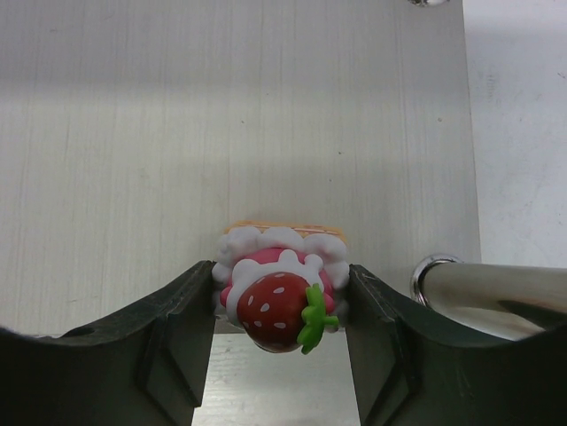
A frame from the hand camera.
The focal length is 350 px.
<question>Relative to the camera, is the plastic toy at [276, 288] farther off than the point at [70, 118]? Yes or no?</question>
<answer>no</answer>
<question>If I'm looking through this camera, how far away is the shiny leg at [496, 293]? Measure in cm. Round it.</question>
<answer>11 centimetres</answer>
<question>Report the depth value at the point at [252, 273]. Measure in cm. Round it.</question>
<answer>11 centimetres</answer>
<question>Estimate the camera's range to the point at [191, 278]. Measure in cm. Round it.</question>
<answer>12 centimetres</answer>
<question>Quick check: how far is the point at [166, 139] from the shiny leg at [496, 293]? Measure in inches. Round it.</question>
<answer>6 inches</answer>
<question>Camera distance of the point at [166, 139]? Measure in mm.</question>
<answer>164 millimetres</answer>
